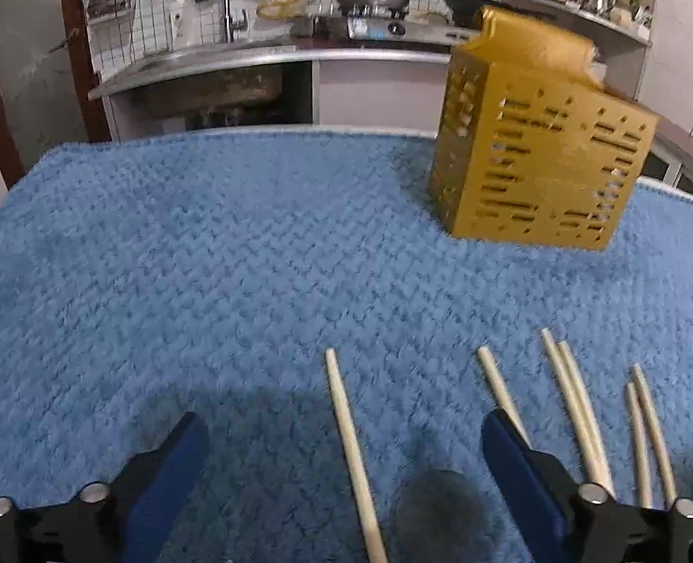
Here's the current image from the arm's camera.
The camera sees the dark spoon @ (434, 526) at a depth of 126 millimeters.
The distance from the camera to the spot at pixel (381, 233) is 264 millimeters.
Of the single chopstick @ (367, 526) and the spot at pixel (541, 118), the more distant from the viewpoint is the spot at pixel (541, 118).
